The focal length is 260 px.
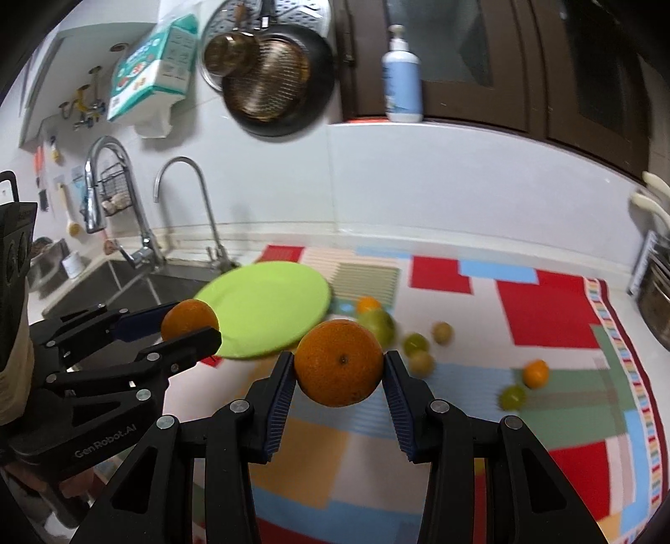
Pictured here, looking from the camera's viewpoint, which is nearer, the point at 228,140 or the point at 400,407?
the point at 400,407

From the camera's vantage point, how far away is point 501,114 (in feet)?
1.061

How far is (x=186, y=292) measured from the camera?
474 millimetres

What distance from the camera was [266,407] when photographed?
0.077 m

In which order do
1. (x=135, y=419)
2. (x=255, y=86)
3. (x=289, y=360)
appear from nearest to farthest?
(x=135, y=419), (x=289, y=360), (x=255, y=86)

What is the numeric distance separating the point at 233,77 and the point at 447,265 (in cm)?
51.0

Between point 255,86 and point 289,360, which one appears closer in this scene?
point 289,360

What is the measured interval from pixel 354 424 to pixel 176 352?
17.3 centimetres

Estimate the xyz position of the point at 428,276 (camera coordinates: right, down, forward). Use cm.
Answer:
(14.9, -1.9, 41.1)

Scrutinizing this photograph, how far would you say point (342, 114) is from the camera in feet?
1.361

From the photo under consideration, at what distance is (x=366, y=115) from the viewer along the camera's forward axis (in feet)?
1.343

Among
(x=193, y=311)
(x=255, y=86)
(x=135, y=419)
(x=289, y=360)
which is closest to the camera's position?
(x=135, y=419)

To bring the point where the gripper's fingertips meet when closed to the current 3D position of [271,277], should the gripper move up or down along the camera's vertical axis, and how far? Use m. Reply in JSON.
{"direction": "up", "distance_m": 0.055}

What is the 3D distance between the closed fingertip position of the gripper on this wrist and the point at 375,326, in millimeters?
149

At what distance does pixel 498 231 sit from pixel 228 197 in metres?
0.559

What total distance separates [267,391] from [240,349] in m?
0.227

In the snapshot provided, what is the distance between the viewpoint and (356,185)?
43.1 centimetres

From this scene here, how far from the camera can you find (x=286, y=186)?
46.9 cm

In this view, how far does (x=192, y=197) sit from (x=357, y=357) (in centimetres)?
62.8

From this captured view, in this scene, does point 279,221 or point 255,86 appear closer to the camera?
point 255,86

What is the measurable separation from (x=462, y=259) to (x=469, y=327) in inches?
6.30

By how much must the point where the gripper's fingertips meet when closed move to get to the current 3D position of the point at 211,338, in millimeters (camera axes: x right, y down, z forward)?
(-79, -6, 13)

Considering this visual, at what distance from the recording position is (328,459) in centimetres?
19.1

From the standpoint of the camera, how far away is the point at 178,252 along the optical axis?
2.003 ft

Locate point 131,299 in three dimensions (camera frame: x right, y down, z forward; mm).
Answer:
(-493, 28, 467)

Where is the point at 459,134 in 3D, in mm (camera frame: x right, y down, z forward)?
(192, -245, 327)

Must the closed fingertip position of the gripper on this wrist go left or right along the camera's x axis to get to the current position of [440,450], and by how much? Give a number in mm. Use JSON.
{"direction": "right", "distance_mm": 26}
